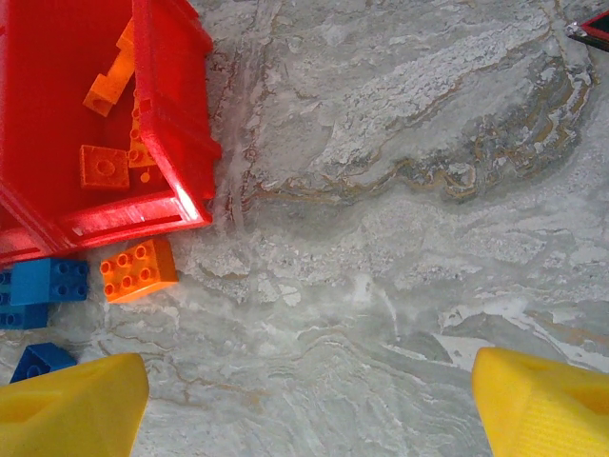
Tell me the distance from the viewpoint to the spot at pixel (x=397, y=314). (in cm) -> 21.7
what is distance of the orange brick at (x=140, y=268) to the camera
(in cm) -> 25.6
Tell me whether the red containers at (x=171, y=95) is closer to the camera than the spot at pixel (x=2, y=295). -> Yes.
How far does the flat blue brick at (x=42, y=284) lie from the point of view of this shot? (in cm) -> 26.6
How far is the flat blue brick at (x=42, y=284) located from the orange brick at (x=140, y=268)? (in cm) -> 7.8
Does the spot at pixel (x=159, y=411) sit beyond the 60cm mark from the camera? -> No.
